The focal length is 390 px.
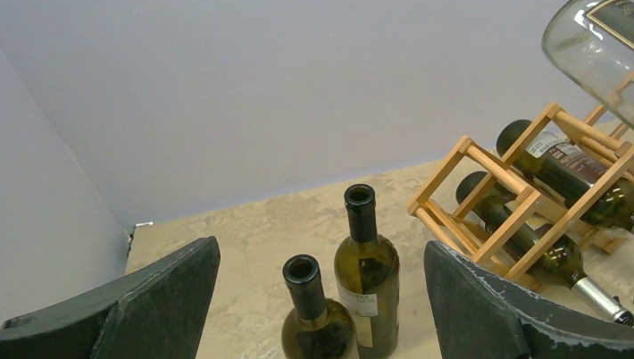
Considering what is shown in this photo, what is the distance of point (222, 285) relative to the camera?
2.183 ft

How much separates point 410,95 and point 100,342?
2.362 ft

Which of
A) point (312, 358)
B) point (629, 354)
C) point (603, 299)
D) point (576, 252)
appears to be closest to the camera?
point (629, 354)

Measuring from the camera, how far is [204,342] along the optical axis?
1.934ft

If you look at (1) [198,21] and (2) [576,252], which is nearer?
(2) [576,252]

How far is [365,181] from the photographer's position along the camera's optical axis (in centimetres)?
81.3

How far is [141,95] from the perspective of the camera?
65.6cm

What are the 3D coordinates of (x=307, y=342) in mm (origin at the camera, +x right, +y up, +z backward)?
(-8, -148, -350)

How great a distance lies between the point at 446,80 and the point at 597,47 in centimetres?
37.5

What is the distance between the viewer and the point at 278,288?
2.112 feet

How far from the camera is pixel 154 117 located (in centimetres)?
68.3

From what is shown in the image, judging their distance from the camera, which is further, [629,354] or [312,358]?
[312,358]

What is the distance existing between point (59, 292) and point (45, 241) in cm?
7.8

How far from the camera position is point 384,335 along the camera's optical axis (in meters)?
0.478

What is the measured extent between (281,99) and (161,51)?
0.206 meters

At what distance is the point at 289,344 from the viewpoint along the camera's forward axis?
36.1 cm

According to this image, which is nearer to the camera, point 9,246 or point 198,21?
point 9,246

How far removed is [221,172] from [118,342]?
709 mm

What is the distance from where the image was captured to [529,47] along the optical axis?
71.0 cm

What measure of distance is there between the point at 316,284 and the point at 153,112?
502mm

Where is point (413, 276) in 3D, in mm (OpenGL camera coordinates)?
(159, -159, -621)

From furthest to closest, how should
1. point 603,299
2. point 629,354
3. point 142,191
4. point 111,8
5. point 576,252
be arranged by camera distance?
1. point 142,191
2. point 111,8
3. point 576,252
4. point 603,299
5. point 629,354

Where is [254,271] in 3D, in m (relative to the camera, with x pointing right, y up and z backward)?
(-0.109, -0.160, -0.680)
